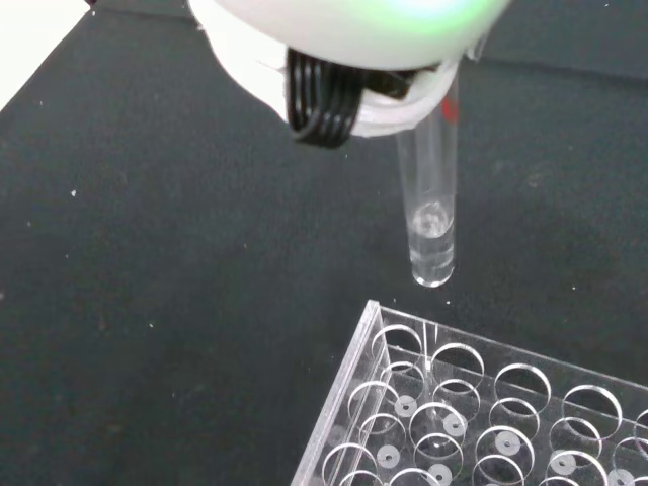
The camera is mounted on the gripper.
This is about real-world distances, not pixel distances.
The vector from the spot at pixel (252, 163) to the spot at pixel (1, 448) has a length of 0.214 metres.
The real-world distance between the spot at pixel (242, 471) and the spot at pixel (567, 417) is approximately 0.151 metres.
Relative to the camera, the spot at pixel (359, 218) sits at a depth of 0.366 metres.
